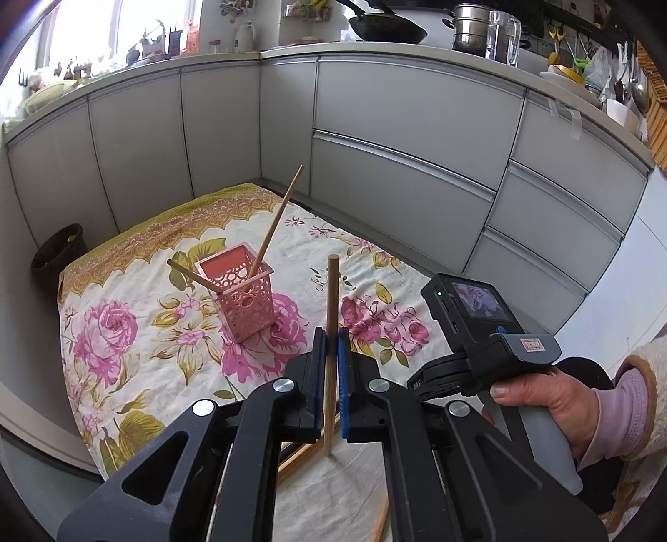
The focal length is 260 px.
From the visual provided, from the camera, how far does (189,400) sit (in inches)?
10.02

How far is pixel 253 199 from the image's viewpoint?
62.0 cm

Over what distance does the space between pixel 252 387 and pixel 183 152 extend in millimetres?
1062

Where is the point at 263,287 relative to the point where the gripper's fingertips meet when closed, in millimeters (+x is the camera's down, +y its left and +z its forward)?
(-18, 86, 176)

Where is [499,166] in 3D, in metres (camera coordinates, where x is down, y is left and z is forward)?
(-0.296, -0.462, 0.563)

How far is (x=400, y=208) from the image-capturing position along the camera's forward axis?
86.7cm

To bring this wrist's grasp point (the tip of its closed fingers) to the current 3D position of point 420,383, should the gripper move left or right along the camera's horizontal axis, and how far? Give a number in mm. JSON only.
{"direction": "right", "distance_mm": 68}

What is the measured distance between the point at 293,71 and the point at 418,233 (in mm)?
841

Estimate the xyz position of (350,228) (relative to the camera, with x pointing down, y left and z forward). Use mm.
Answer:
(-194, -75, 1118)

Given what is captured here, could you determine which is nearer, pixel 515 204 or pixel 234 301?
pixel 234 301

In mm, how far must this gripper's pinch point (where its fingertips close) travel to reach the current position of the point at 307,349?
216

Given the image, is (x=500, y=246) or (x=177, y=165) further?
(x=177, y=165)

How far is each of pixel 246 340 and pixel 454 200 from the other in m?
0.701

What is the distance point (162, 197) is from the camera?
92.8 centimetres

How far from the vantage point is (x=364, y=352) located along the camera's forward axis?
0.335 m

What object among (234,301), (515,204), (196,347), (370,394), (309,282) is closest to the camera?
(370,394)

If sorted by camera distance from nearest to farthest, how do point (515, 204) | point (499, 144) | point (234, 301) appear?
point (234, 301)
point (499, 144)
point (515, 204)

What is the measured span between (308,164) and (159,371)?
0.997 meters

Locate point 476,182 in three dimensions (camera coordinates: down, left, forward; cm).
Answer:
(-26.3, -41.8, 63.6)

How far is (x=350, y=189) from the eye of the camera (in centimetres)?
97.3

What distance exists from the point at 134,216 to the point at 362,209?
98.6 cm

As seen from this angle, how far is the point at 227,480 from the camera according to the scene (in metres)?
0.040

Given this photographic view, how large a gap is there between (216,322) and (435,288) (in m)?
0.304

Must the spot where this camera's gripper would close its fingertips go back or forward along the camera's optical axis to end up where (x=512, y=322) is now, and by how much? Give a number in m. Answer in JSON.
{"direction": "forward", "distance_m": 0.053}

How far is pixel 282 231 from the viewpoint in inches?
20.94

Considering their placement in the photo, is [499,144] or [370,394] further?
[499,144]

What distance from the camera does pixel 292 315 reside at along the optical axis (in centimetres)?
37.6
